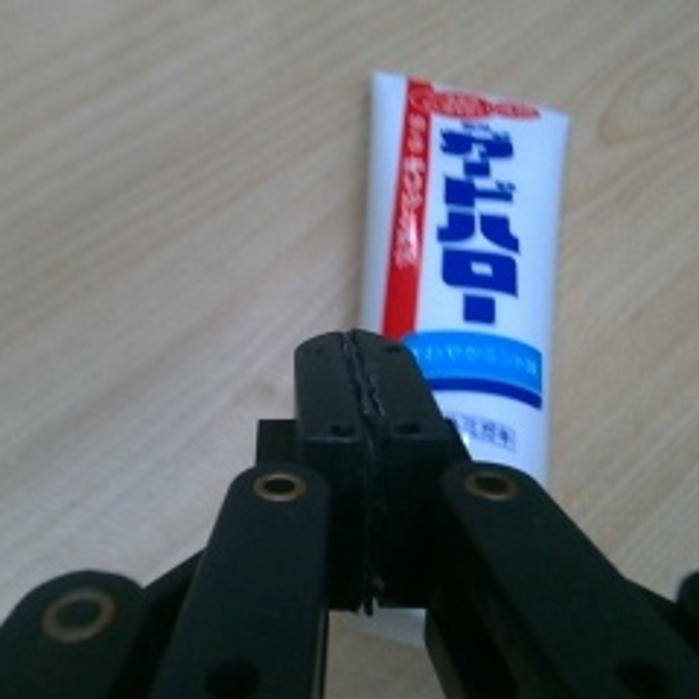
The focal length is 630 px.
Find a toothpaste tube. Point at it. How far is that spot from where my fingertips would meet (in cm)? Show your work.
Where the fingertips would meet: pixel (333, 391), depth ~ 11.4 cm
Toothpaste tube: pixel (467, 152), depth ~ 16.5 cm
Forward = object depth - fingertip depth = 16.5 - 11.4 = 5.1 cm
Right of the fingertips ~ 4.0 cm
Down from the fingertips ~ -5.9 cm
Total distance = sqrt(forward**2 + right**2 + down**2) = sqrt(5.1**2 + 4.0**2 + (-5.9)**2) = 8.8 cm
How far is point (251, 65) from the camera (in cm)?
19.9
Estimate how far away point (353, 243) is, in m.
0.17
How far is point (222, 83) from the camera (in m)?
0.20
